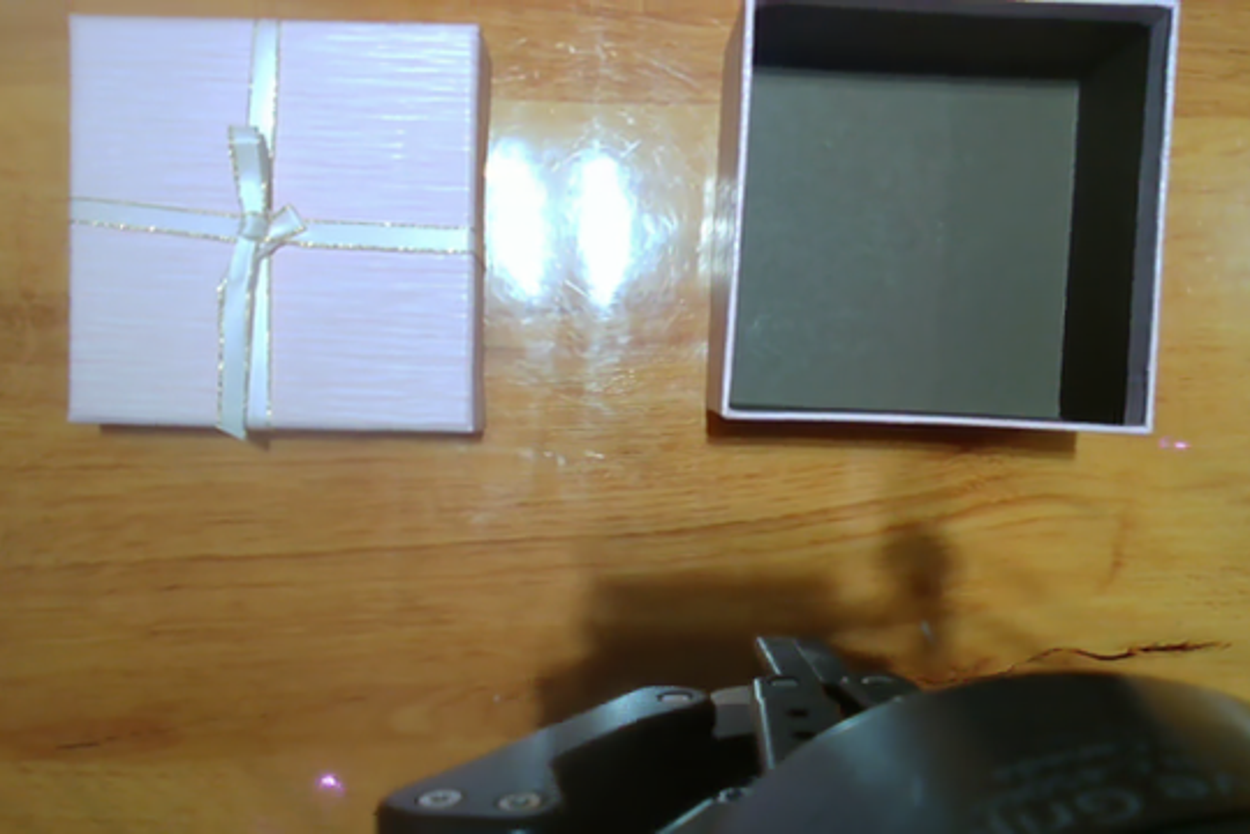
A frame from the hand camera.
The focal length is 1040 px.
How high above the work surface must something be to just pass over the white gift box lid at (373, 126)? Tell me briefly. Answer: Its top is 3.5cm up.
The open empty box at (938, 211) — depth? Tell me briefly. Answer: I'd estimate 42.1cm.
